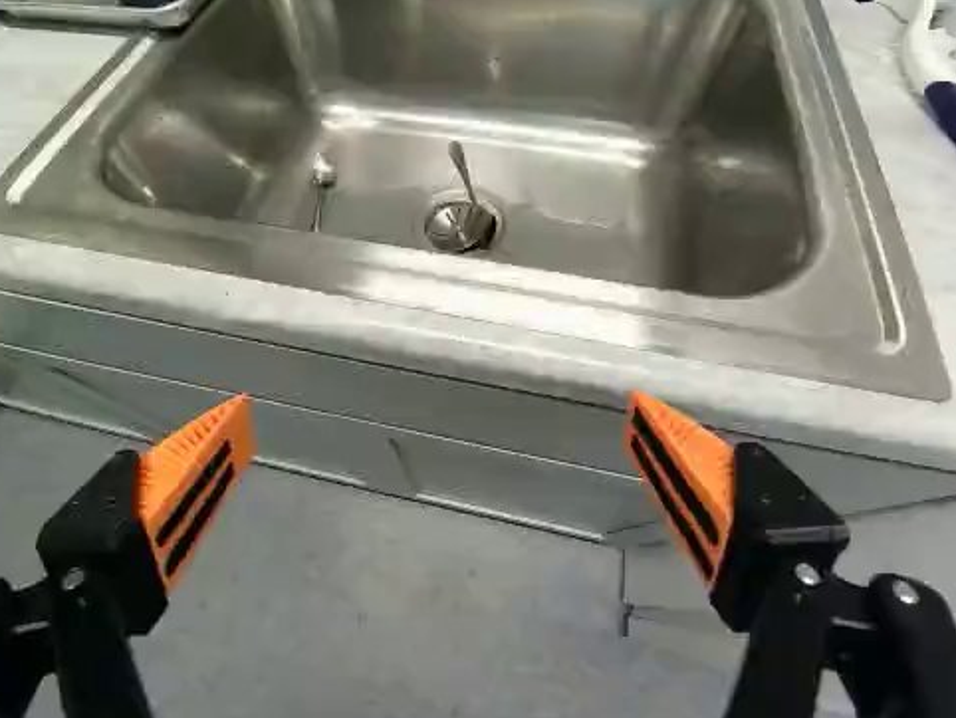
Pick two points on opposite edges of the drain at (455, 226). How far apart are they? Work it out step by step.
Actual span ~ 9.5 cm
Endpoints: (425, 226), (500, 226)
Span in pixels = 500 - 425 = 75 px
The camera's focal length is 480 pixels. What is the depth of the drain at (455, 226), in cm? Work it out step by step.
Distance = focal length * actual span / span in pixels = 480 * 9.5 / 75 = 60.8 cm
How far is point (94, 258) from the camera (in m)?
0.315
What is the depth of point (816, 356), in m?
0.260
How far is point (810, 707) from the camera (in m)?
0.080
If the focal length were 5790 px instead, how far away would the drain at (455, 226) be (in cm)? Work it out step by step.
Distance = focal length * actual span / span in pixels = 5790 * 9.5 / 75 = 733.4 cm
